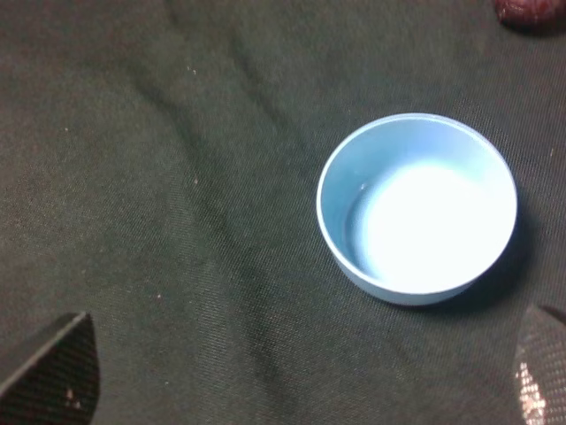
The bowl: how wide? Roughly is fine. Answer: ~114 mm
